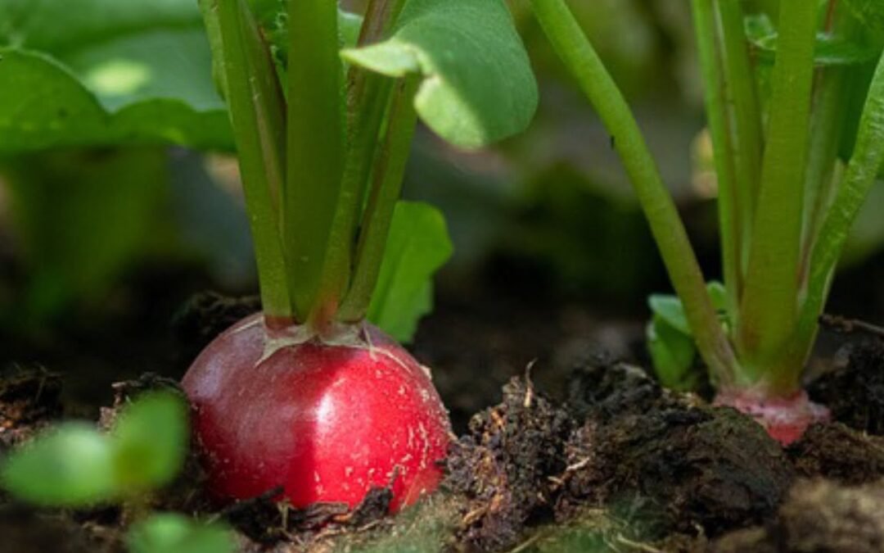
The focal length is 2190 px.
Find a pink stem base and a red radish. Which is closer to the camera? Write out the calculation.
Pink stem base: pixel (776, 412), depth: about 26.6 cm
Red radish: pixel (316, 416), depth: about 23.4 cm
Comparison: 23.4 < 26.6
Closer to the camera: red radish
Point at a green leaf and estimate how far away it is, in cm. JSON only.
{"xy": [409, 269], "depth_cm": 29.2}
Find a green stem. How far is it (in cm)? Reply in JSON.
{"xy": [381, 200], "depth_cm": 24.7}
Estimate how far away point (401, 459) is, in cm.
23.8
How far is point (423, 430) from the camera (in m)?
0.242
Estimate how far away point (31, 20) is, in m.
0.345
